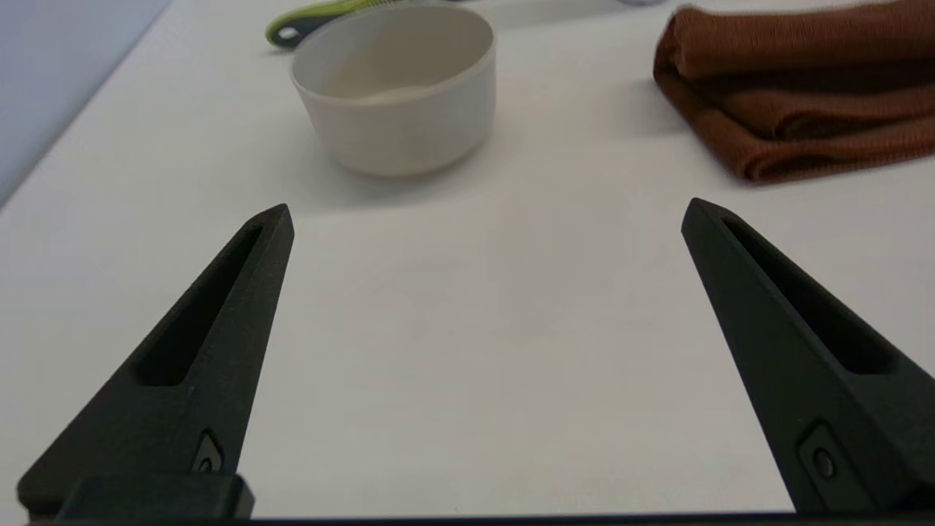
Judging by the image, how wide do you think the bowl at pixel (394, 83) is? I need it in cm. Reply in plain English.
Answer:
I'd say 10.0 centimetres.
Checking: how far is the towel at pixel (809, 83) from my camera right now? I need it in cm. Reply in plain English.
Answer:
27.1 centimetres from the camera.
